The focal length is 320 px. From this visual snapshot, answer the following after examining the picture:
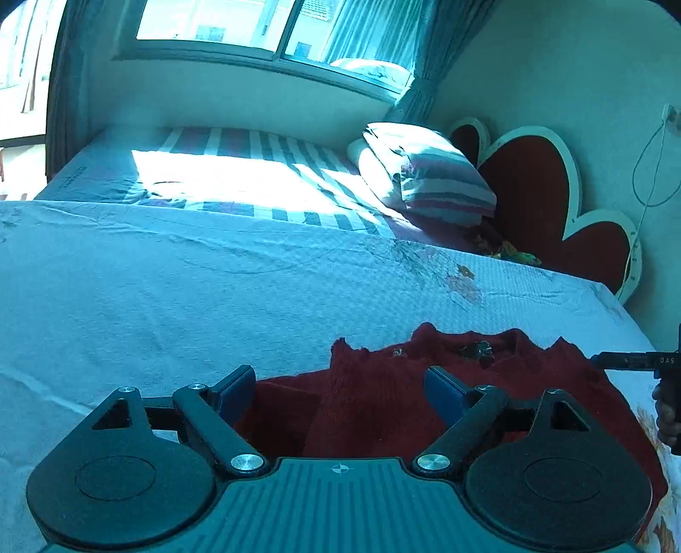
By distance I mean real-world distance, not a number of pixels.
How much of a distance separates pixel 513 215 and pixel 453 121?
2.557ft

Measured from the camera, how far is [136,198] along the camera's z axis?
2.425 ft

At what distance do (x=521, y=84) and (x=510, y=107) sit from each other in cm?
16.5

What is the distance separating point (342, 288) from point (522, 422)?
0.22 metres

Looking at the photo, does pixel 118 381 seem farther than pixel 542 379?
No

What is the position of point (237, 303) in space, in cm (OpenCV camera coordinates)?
(-8.0, 0.6, 23.8)

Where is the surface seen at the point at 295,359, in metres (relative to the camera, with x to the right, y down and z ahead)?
(-0.032, 0.044, 0.219)

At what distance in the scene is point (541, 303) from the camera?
44.5cm

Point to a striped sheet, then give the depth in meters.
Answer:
(238, 170), 1.070 meters

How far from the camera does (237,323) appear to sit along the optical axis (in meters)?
0.23

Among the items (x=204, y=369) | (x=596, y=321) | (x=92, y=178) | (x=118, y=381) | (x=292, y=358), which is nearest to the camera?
(x=118, y=381)

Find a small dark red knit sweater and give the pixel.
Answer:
(383, 396)

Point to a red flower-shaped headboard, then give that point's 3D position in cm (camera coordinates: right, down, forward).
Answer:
[536, 204], at (88.6, -41.2, 120.6)

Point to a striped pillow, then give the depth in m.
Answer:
[426, 170], 1.149 m

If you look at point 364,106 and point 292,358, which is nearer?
point 292,358

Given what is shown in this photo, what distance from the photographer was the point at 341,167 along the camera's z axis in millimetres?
1448

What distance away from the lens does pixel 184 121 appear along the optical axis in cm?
130.5

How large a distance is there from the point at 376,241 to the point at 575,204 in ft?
3.79

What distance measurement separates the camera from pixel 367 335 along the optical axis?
26.2 centimetres

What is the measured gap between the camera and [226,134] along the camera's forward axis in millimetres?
1356

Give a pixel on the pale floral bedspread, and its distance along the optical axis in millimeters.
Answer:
[170,298], 216 millimeters

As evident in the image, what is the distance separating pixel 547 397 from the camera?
0.08 m
